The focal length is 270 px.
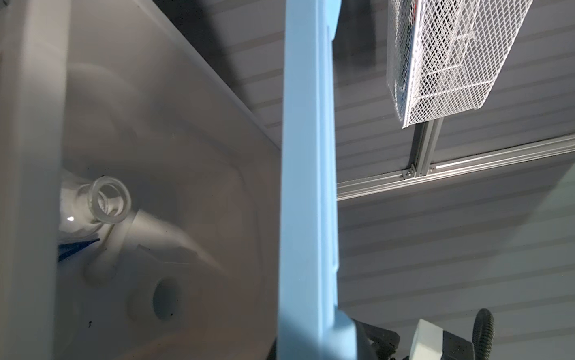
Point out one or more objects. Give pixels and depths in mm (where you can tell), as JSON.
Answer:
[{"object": "lid", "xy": [308, 148], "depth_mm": 74}, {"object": "blue tweezers", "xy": [77, 248], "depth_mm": 276}, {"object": "small clear glass vessel", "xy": [106, 201]}, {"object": "bin", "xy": [31, 148]}]

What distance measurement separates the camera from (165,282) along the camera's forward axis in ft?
1.133

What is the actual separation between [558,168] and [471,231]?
0.278 meters

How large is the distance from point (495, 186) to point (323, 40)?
2.588 ft

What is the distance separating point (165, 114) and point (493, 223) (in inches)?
29.09

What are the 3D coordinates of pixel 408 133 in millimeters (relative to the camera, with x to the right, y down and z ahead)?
(280, -99, 597)

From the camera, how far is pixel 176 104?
240 millimetres

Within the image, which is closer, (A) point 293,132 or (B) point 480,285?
(A) point 293,132

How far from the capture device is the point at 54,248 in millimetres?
104

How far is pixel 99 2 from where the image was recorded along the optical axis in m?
0.155

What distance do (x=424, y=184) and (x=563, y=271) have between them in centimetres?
34.7

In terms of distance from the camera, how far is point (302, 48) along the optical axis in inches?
3.25

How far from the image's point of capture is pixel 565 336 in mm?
496

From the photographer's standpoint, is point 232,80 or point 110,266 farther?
point 232,80

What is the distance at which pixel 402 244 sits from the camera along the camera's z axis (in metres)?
0.680

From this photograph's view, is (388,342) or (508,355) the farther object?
(508,355)

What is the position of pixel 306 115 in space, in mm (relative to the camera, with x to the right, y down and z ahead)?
(6, -17, 76)

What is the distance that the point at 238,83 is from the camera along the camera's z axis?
467mm
